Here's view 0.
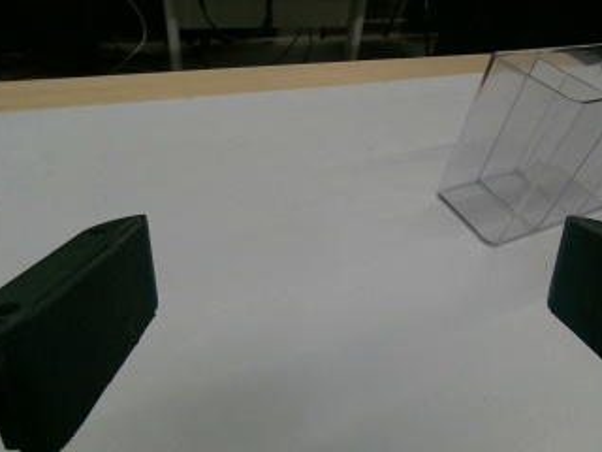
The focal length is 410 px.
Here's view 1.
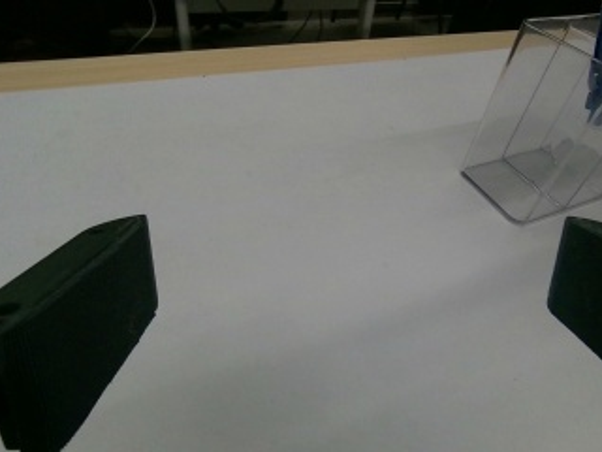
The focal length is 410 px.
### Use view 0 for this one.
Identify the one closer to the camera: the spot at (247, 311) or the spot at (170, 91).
The spot at (247, 311).

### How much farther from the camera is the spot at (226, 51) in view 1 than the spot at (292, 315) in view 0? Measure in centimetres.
22 cm.

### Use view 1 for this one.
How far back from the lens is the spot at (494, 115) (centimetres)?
About 24 cm.

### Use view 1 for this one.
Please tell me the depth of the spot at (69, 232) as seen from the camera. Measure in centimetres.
About 22 cm.

